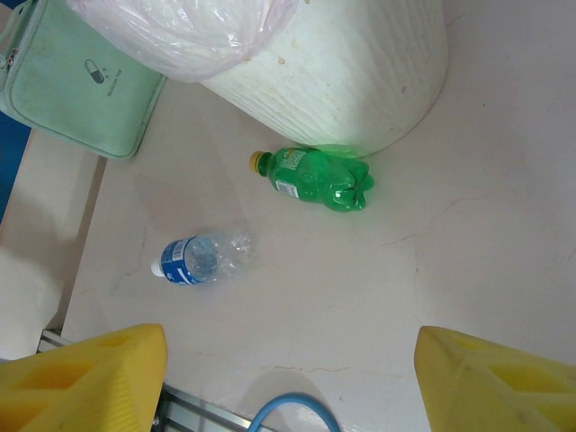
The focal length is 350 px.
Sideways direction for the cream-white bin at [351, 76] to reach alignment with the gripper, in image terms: left.
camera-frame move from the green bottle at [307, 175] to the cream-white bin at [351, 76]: 2.9 centimetres right, 6.7 centimetres up and 10.2 centimetres back
